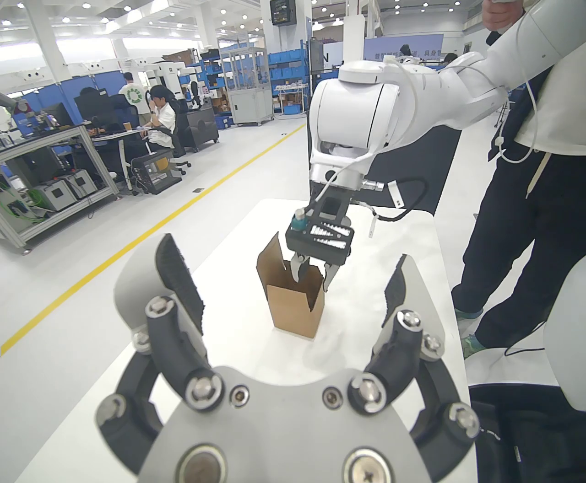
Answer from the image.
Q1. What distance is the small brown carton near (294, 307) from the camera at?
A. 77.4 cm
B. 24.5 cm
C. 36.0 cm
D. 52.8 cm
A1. C

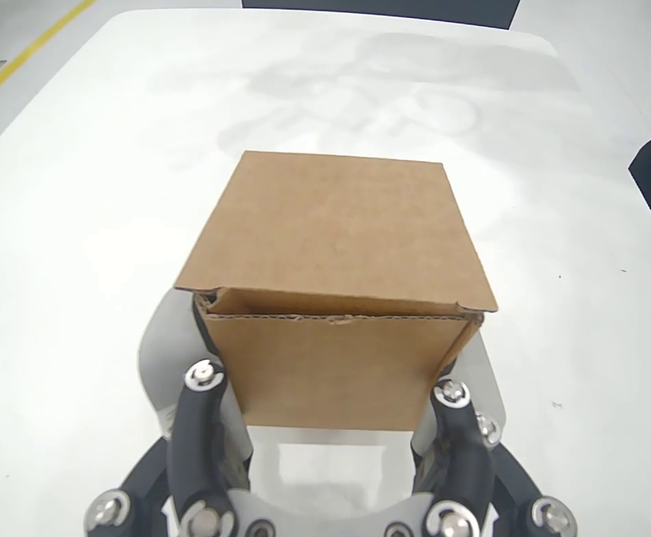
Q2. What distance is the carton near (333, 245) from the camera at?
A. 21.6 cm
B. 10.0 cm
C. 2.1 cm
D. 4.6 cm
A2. B

